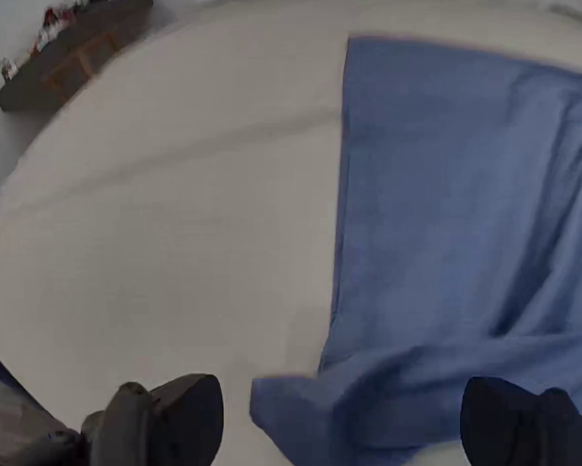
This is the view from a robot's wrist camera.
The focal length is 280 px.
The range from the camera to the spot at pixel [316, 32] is 372 millimeters.
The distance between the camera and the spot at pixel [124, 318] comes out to 169 millimeters.
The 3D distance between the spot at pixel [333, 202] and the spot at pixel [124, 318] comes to 159 millimeters.
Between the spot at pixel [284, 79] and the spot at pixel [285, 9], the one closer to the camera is the spot at pixel [284, 79].
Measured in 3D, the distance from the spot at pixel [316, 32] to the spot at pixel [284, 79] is 167 millimeters.
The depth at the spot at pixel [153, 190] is 232 millimeters.
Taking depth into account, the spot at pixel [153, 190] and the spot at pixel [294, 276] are 157 millimeters apart.
